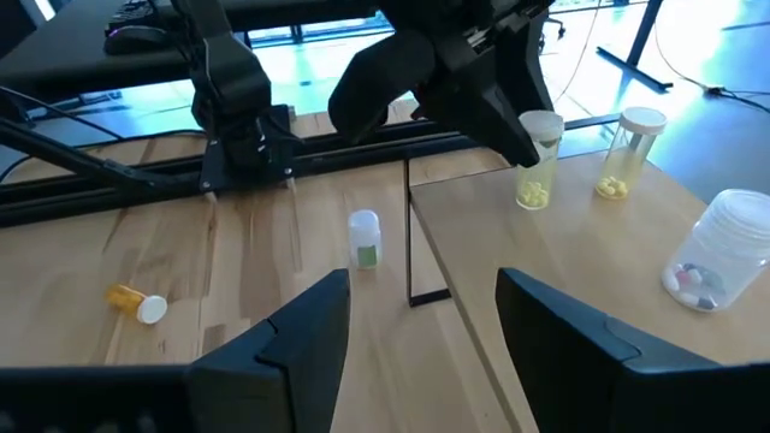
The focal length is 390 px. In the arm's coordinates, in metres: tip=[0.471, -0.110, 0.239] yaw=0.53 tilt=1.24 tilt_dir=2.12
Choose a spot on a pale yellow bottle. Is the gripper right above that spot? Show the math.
Pale yellow bottle: pixel (542, 122)
Spot straight below the gripper: below the image
Offset right in the image ≈ 0.078 m
Offset up in the image ≈ 0.145 m
Image right, in the arm's axes = (cos(yaw), sin(yaw)) = (cos(0.53), sin(0.53)) = (0.863, 0.506)
Image up, in the arm's axes = (-sin(yaw), cos(yaw)) = (-0.506, 0.863)
Move = offset right * image right + offset up * image up = 0.078 * (0.863, 0.506) + 0.145 * (-0.506, 0.863) = (-0.006, 0.165) m
New position = tip + move = (0.471, -0.110) + (-0.006, 0.165) = (0.465, 0.055) m
Distance to move = sqrt((-0.006)^2 + 0.165^2) = 0.165 m
Lined up (within 0.02 m)? 0.165 >= 0.02, so no
